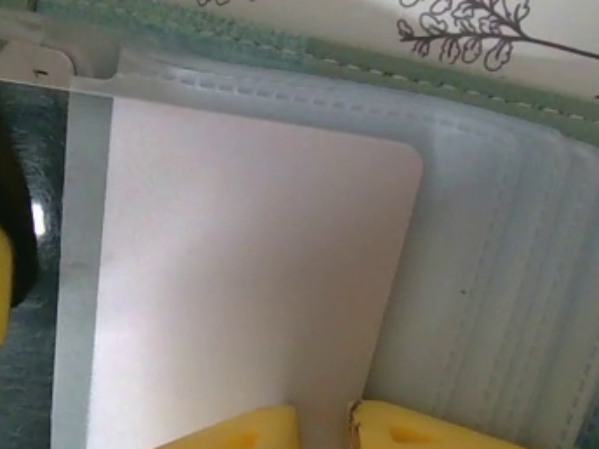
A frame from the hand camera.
Query: How far into the scene is the white card at (x=244, y=282), counting from the camera? (Unit: cm) Round it.
Result: 9 cm
Query: What distance is the spot at pixel (x=13, y=241) from the camera at? (Unit: cm) Round it.
Result: 10 cm
Query: Tell me how far into the scene the spot at pixel (x=228, y=131) sits, measured from the camera. (Unit: cm) Round it.
Result: 9 cm
Query: What's the depth to the silver strip at (x=87, y=282)? (Unit: cm) Round it.
Result: 10 cm
Query: Could you estimate how far the spot at pixel (x=432, y=82) is from the camera? (Unit: cm) Round it.
Result: 8 cm
Query: What's the distance to the spot at pixel (x=140, y=138) from the camera position? (Unit: cm) Round it.
Result: 9 cm
